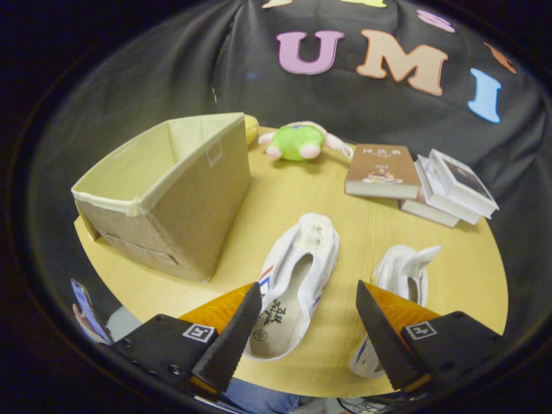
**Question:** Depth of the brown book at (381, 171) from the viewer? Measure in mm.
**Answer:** 372 millimeters.

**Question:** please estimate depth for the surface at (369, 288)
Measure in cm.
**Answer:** 11.4 centimeters.

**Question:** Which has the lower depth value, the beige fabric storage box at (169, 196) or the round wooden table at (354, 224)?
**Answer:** The beige fabric storage box.

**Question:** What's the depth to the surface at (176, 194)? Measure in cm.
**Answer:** 16.0 centimeters.

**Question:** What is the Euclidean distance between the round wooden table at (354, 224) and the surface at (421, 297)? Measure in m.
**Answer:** 0.198 meters.

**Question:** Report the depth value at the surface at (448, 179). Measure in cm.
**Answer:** 29.2 centimeters.

